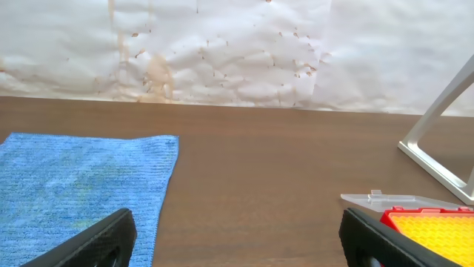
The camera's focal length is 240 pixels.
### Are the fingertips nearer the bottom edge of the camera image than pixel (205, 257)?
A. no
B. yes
A. no

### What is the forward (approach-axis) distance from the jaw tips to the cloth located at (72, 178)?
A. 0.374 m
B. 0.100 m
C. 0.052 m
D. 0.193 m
D. 0.193 m

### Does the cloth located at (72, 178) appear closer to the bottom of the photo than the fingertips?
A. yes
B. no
B. no

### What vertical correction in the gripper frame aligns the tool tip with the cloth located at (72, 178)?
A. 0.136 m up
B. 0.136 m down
B. 0.136 m down

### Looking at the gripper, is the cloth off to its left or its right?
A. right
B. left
B. left

